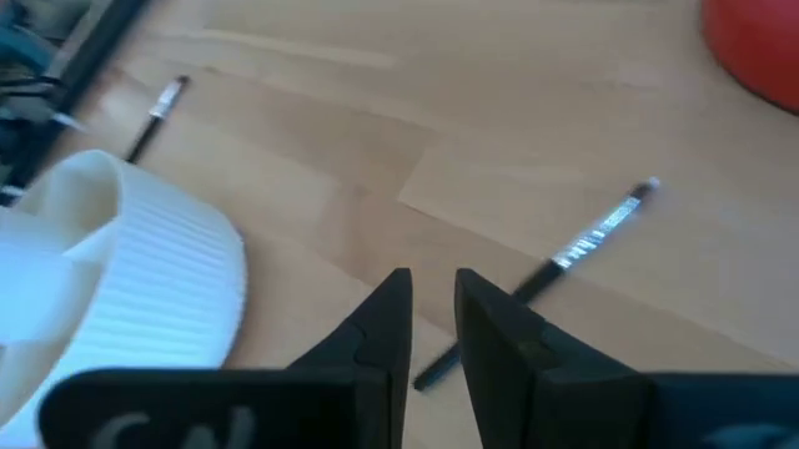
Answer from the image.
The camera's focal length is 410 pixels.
Q1. Could you tell me how far to the left or right the silver metal sleeve at pixel (x=587, y=242) is from the fingers, in mm?
A1. 76 mm right

Q2. Could you tell me how far to the left or right the red lamp is from the fingers, in mm?
A2. 134 mm right

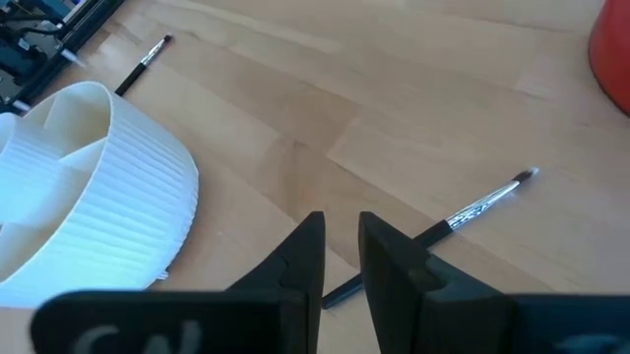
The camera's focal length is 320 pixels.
Q3. Could you tell me how far to the left or right the dark handle at pixel (x=440, y=230) is from the fingers, in mm?
A3. 63 mm right

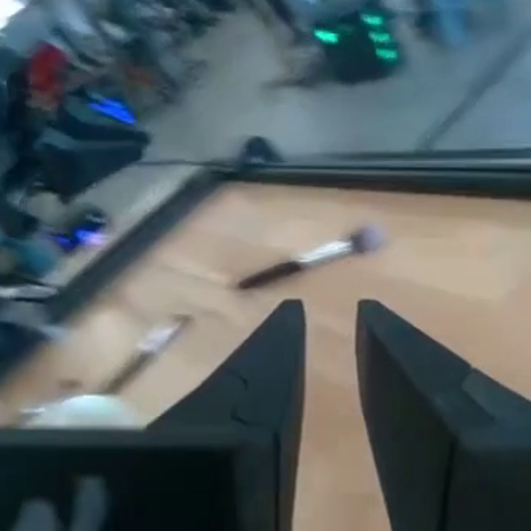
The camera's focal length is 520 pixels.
Q4. Could you tell me how far to the left or right the dark handle at pixel (x=284, y=268) is from the fingers, in mm?
A4. 7 mm left

